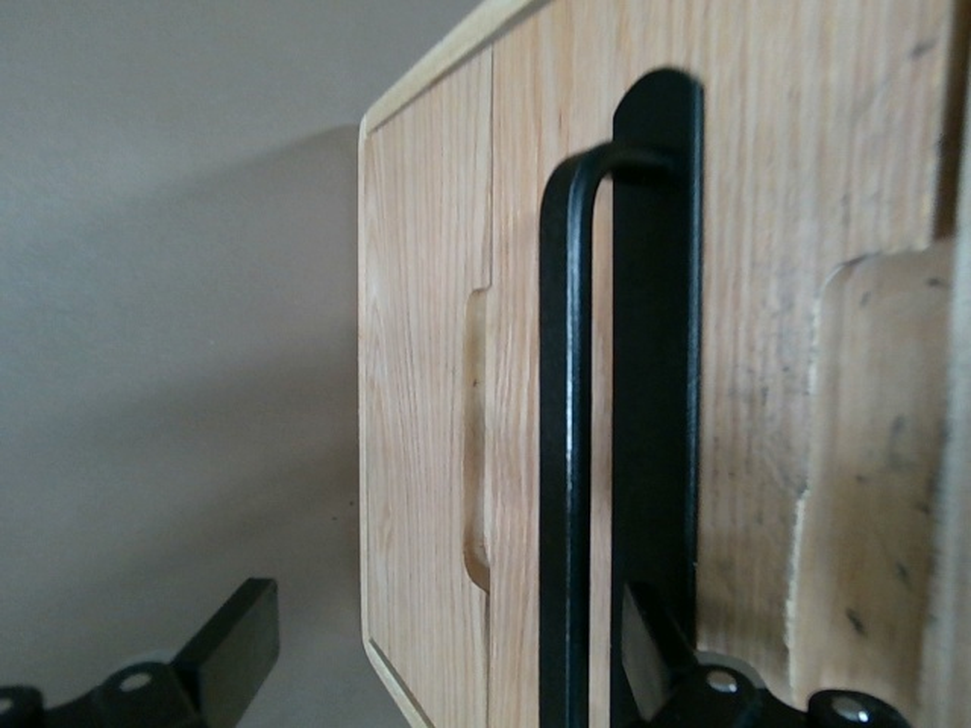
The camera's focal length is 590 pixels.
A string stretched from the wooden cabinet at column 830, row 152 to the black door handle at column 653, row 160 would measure 4.0 centimeters.
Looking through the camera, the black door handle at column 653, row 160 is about 14.7 centimeters away.
